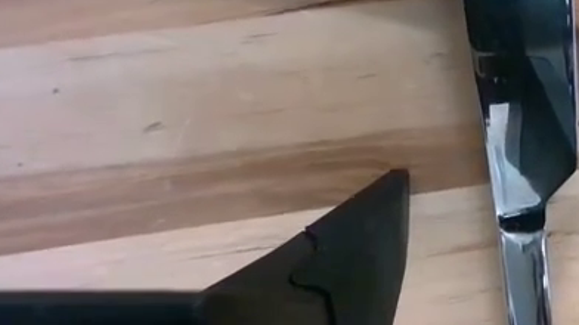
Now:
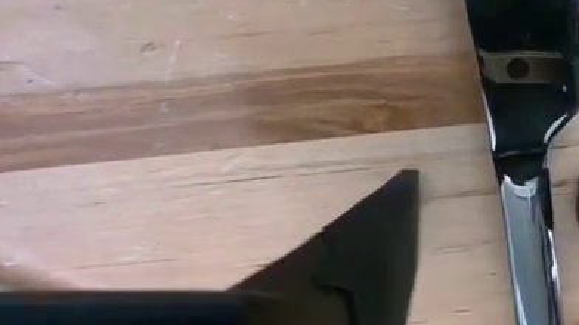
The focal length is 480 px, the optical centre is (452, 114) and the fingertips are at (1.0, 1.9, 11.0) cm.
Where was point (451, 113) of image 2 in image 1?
[455, 177]
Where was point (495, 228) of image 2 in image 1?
[493, 278]
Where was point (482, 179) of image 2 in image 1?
[482, 234]
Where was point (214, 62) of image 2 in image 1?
[224, 139]
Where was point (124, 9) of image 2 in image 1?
[131, 91]
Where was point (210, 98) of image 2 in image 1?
[216, 173]
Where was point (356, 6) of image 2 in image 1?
[368, 84]
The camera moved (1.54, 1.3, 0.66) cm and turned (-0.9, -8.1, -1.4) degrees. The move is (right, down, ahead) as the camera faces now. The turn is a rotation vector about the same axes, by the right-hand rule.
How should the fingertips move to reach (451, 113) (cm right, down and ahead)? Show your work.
In image 1: (455, 177)
Lens distortion: small
Without the rotation = (455, 177) rotated by (0.9, 8.1, 1.4) degrees = (522, 171)
Parallax in x = 522 − 451 = 71 px
Pixels from centre = 522 − 452 = 70 px
Depth = (focal length × move right − pixels from centre × move ahead) / parallax = (480 × 1.54 − 70 × 0.66) / 71 = (739.2 − 46.2) / 71 = 693 / 71 = 9.8 cm
Right of the camera = (x − centre x) × depth / focal length = (451 − 452) × 9.8 / 480 = 0.0 cm
Down from the camera = (y − centre y) × depth / focal length = (113 − 114) × 9.8 / 480 = 0.0 cm
Offset = (right, down, depth) − fingertips = (0.0, 0.0, 9.8) − (1.0, 1.9, 11.0) = (-1.0, -1.9, -1.2) cm
Would the fingertips close on that exact spot? no
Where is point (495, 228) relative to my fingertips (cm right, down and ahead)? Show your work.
In image 1: (493, 278)
Lens distortion: small
Without the rotation = (493, 278) rotated by (0.9, 8.1, 1.4) degrees = (558, 275)
Parallax in x = 558 − 495 = 63 px
Pixels from centre = 558 − 452 = 106 px
Depth = (focal length × move right − pixels from centre × move ahead) / parallax = (480 × 1.54 − 106 × 0.66) / 63 = (739.2 − 69.96) / 63 = 669.24 / 63 = 10.6 cm
Right of the camera = (x − centre x) × depth / focal length = (495 − 452) × 10.6 / 480 = 0.9 cm
Down from the camera = (y − centre y) × depth / focal length = (228 − 114) × 10.6 / 480 = 2.5 cm
Offset = (right, down, depth) − fingertips = (0.9, 2.5, 10.6) − (1.0, 1.9, 11.0) = (-0.1, 0.6, -0.4) cm
Would the fingertips close on that exact spot? yes
